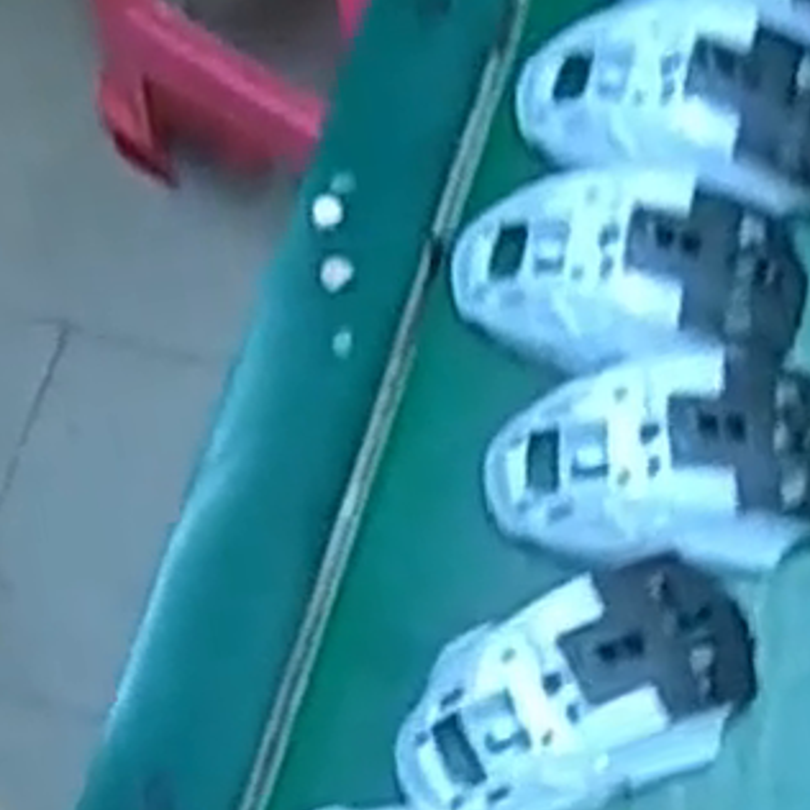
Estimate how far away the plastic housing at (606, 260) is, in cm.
59.5
